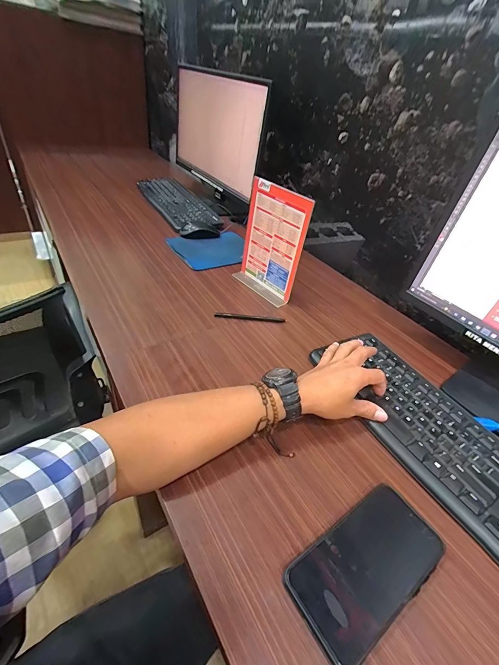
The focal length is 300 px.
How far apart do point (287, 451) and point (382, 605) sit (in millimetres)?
161

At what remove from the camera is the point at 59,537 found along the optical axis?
9.03 inches

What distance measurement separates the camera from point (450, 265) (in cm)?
50.6

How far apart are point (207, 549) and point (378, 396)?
30.3 centimetres

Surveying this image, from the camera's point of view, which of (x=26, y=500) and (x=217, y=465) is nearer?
(x=26, y=500)

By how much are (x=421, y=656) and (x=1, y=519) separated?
34.7 centimetres

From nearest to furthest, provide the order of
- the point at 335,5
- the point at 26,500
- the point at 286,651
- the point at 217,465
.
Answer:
the point at 26,500 < the point at 286,651 < the point at 217,465 < the point at 335,5

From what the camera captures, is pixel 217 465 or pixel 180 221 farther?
pixel 180 221

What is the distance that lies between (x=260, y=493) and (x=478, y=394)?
0.395 meters

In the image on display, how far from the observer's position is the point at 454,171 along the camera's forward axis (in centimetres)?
55.8

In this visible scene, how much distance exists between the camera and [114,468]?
29.1 centimetres

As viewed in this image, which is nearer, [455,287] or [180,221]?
[455,287]

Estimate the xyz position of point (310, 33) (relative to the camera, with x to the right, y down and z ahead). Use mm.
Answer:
(150, -730, 741)

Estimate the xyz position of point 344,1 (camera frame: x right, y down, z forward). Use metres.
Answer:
(0.203, -0.711, 0.652)

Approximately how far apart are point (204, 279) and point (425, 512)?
0.554 meters

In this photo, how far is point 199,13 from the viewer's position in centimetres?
109.1

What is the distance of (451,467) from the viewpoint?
0.375 metres

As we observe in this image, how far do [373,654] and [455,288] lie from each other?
48.9 centimetres

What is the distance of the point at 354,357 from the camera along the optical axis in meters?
0.432

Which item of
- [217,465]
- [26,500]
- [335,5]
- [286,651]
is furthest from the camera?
[335,5]

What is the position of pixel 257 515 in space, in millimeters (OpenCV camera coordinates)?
(9, 194, 322)

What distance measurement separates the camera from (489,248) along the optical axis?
45.7 cm

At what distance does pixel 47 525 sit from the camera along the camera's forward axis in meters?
0.226
